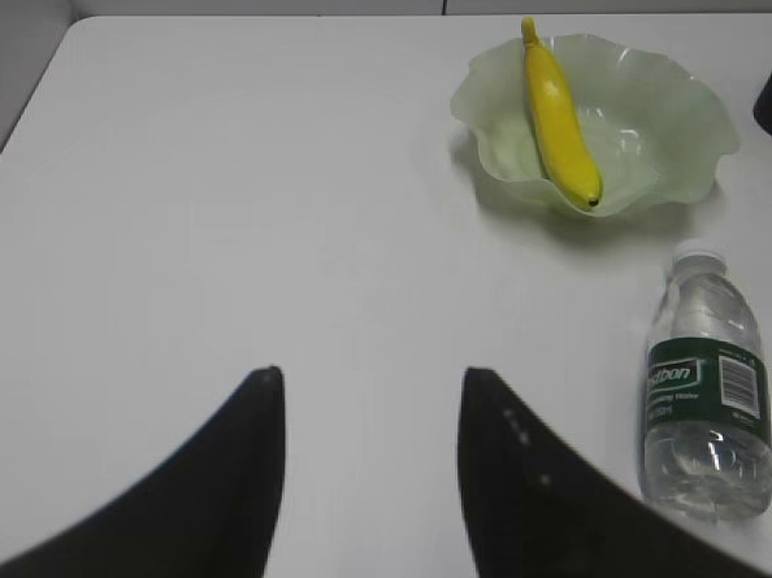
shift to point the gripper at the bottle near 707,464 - 6.5 inches right and 5.3 inches down
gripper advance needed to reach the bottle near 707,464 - 6.1 inches
